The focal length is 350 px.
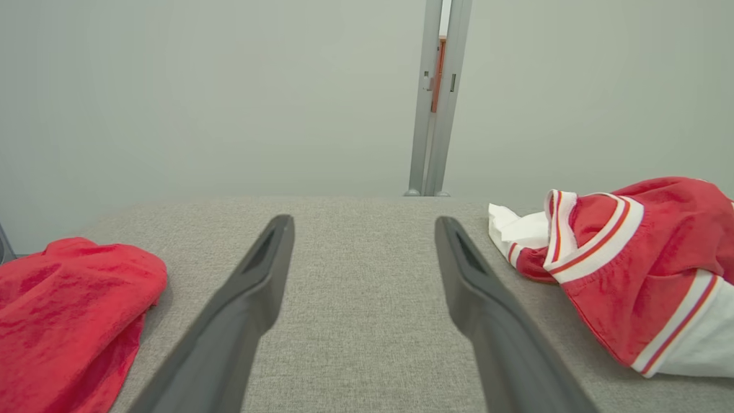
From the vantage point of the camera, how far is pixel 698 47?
739mm

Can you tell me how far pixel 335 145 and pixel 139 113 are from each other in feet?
1.361

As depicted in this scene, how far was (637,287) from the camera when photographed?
23.0 cm

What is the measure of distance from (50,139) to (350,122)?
64.8 cm

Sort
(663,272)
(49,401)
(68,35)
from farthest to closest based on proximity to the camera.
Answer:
1. (68,35)
2. (663,272)
3. (49,401)

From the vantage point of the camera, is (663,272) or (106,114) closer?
(663,272)

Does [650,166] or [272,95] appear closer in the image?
[272,95]

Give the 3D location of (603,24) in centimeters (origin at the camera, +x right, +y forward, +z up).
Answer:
(46.9, 70.4, 36.2)

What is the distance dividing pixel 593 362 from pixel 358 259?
20.3 cm

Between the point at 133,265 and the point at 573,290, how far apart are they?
0.328 metres

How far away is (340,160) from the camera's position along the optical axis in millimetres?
795

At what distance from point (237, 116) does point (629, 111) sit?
2.813 feet

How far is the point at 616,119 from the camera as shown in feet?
2.613

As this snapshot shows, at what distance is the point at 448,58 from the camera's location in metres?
0.710

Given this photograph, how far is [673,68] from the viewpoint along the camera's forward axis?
756mm

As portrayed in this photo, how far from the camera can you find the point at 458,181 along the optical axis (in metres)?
0.832

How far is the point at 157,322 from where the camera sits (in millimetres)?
267

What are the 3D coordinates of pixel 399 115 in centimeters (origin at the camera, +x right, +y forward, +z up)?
(7.0, 76.4, 19.6)

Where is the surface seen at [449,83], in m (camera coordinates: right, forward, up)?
(0.169, 0.733, 0.253)

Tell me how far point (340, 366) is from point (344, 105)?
59.8 centimetres

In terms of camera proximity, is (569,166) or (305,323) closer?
(305,323)

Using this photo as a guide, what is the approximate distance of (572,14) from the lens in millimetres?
690

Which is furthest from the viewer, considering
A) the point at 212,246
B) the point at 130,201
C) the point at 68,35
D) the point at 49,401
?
the point at 130,201
